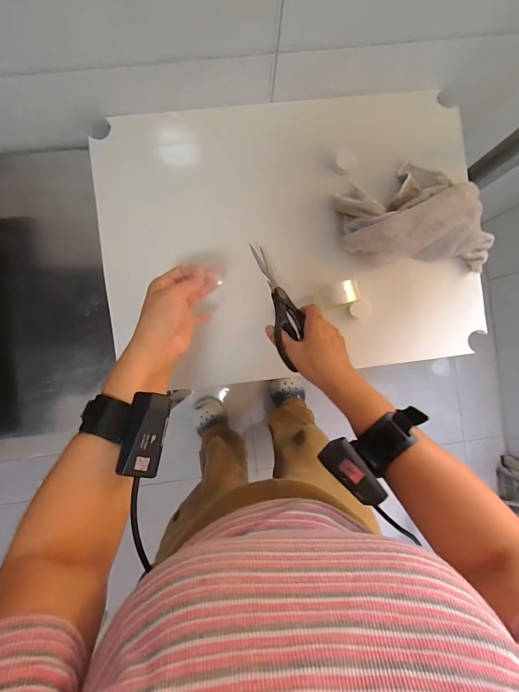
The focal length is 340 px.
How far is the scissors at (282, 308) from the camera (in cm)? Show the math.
Edge pixels: (261, 246), (293, 372)
True size across the view ≈ 16.9 cm
Apparent size = √((293 − 261)² + (372 − 246)²) = 130 px
Distance from the camera = focal length × true size ÷ apparent size = 340 × 16.9 ÷ 130 = 44.2 cm
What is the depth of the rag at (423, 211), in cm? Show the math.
Edge pixels: (340, 223), (493, 236)
True size across the view ≈ 22.4 cm
Apparent size = √((493 − 340)² + (236 − 223)²) = 154 px
Distance from the camera = focal length × true size ÷ apparent size = 340 × 22.4 ÷ 154 = 49.5 cm
